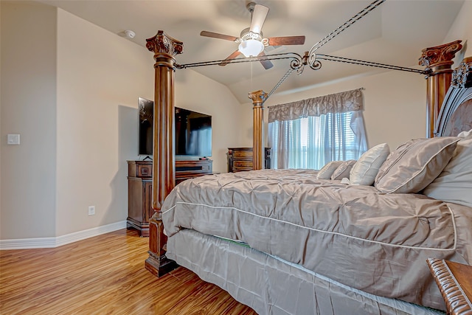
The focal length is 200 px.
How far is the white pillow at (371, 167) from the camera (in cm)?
138.3
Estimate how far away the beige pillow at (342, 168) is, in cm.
178.0
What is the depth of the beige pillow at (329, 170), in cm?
190.6
